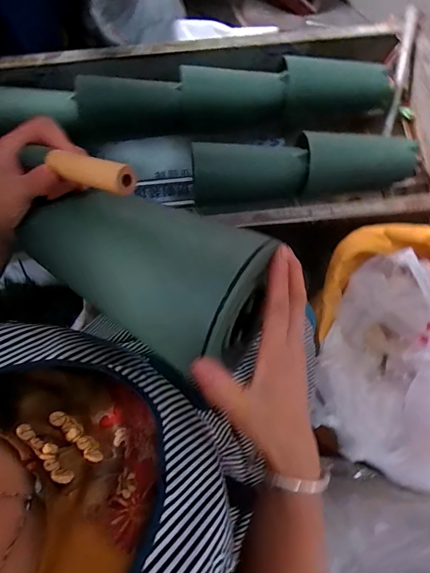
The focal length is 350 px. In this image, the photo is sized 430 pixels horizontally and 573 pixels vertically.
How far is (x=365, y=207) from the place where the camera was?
71.2 centimetres

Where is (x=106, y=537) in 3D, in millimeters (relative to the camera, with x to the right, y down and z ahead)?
(-64, 149, 212)

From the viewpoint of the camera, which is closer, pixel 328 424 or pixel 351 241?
pixel 328 424

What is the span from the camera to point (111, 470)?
244 millimetres

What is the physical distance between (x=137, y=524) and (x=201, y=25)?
132.4 cm

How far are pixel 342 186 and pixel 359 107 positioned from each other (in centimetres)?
23.3

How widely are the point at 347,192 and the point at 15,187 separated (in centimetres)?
70.6

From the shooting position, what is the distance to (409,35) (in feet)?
2.594

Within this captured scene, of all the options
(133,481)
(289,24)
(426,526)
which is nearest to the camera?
(133,481)

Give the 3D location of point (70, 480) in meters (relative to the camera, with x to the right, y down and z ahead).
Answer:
(-0.088, 0.118, 0.218)

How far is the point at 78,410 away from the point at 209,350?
0.120m

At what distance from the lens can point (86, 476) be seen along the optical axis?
0.763 ft

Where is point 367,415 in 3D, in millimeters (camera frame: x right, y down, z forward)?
(240, 203, 555)

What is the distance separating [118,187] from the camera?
262 millimetres

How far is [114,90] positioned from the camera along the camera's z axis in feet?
2.813

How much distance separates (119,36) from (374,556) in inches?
75.03

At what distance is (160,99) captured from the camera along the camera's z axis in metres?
0.881

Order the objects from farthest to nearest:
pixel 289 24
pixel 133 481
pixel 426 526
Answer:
1. pixel 289 24
2. pixel 426 526
3. pixel 133 481

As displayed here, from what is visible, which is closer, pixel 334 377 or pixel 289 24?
pixel 334 377

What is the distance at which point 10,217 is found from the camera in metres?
0.333

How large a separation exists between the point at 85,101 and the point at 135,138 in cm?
16.9

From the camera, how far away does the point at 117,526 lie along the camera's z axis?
0.725 ft

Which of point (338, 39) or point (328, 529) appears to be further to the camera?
point (338, 39)
